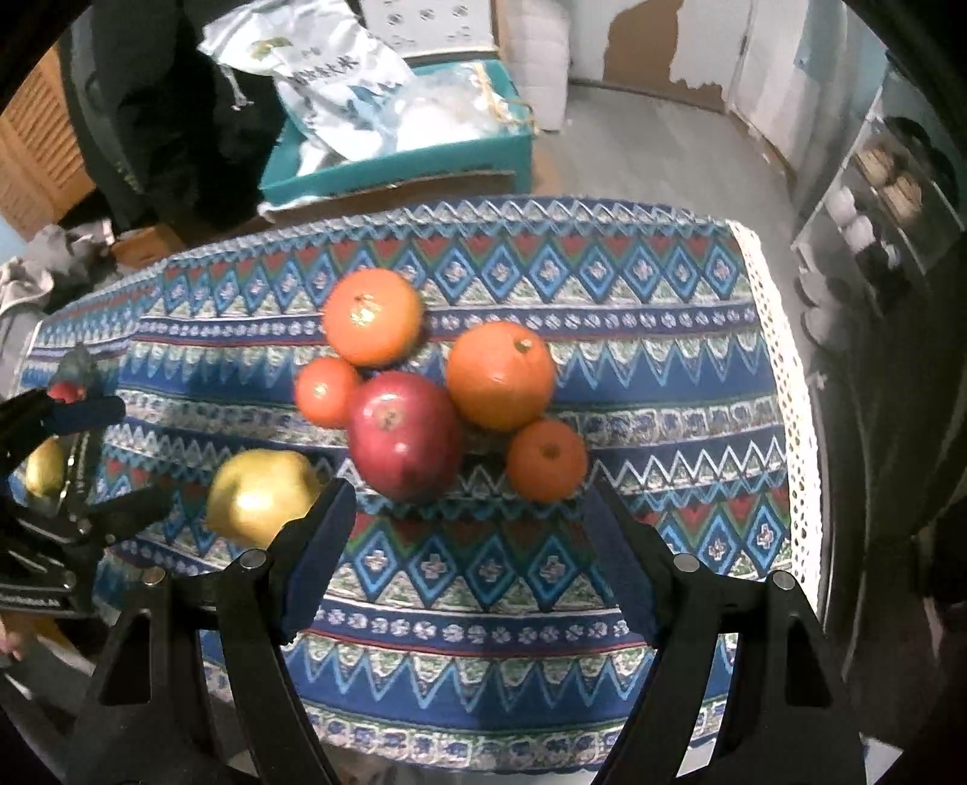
If the left and right halves of the photo were swapped, would the smaller orange @ (327, 383) end up in the right half?
Yes.

Which side of the smaller orange @ (327, 383) would you tap to send it toward the middle of the picture, left or right?
Left.

